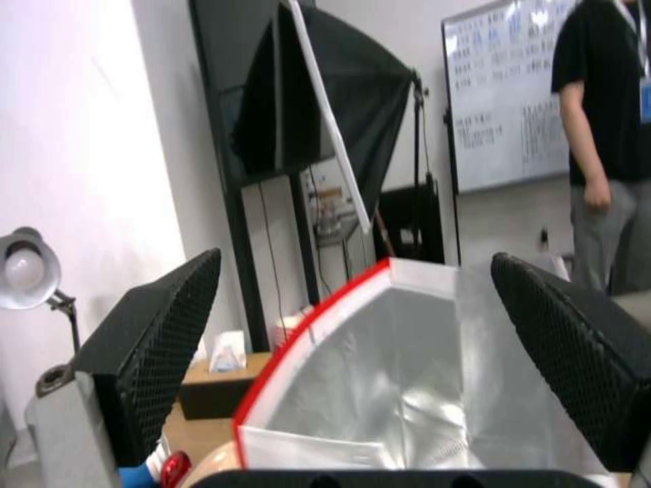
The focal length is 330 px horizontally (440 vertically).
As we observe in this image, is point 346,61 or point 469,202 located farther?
point 469,202

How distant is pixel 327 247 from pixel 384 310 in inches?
55.23

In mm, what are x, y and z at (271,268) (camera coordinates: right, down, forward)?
(-197, 60, 1167)

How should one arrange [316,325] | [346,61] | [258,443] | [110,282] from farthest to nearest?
[346,61]
[110,282]
[316,325]
[258,443]

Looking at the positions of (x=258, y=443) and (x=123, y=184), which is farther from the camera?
(x=123, y=184)

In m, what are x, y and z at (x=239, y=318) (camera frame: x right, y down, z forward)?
(-0.276, 0.169, 1.026)

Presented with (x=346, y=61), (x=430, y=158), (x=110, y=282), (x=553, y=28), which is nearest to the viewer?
(x=110, y=282)

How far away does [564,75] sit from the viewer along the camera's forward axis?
1.368 meters

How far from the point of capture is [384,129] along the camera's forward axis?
4.190 ft

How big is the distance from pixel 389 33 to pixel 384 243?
1.209m

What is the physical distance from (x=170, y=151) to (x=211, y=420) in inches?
20.84

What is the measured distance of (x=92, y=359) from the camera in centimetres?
7.1

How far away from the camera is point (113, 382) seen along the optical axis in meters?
0.068

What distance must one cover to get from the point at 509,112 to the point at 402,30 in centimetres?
87.1

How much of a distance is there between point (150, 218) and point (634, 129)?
1.787m

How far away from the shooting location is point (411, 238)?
8.668ft

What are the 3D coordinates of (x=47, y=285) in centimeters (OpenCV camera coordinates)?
(-55.5, 5.7, 64.2)

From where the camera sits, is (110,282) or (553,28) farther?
(553,28)

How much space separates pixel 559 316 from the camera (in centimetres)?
8.8

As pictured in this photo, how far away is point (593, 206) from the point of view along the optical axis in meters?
1.360

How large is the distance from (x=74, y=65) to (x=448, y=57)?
6.766 ft

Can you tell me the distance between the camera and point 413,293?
1.365 ft

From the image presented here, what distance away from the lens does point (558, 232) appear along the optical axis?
7.912 ft
